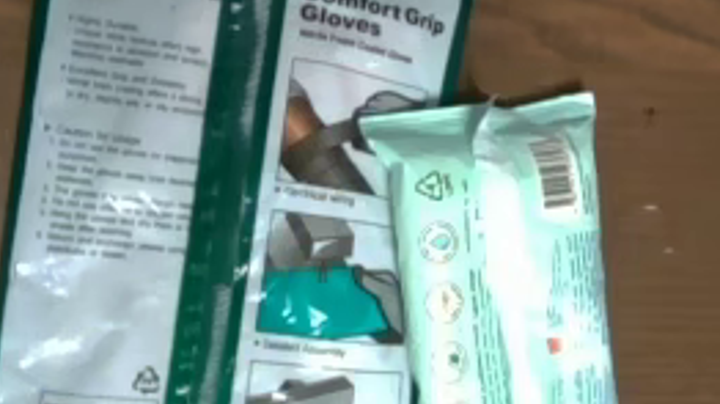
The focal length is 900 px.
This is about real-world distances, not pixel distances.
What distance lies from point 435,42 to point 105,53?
105 mm

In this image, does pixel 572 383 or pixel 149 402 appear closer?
pixel 149 402

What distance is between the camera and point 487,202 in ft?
0.93

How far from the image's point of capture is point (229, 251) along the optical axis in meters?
0.28

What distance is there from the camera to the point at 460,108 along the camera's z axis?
0.969 ft

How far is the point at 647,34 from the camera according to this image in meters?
0.33

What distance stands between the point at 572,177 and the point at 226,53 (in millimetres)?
119

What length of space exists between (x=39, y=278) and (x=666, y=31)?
9.25 inches

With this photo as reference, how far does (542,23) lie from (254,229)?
0.419ft

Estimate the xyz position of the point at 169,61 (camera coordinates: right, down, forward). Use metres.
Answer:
(-0.058, -0.042, 0.273)

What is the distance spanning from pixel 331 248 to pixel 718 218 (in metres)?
0.15

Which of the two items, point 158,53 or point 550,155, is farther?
point 550,155

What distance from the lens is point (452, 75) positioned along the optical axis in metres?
0.30

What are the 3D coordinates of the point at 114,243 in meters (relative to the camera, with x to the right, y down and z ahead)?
(-0.074, 0.012, 0.271)

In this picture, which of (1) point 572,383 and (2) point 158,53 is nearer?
(2) point 158,53

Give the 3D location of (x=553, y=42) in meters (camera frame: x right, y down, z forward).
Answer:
(0.070, -0.057, 0.318)

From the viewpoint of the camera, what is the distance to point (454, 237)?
28.1 centimetres

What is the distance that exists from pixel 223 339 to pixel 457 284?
0.245ft

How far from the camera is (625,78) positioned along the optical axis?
1.067 feet

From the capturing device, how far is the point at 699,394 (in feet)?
1.09

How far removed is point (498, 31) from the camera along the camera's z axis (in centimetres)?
31.3
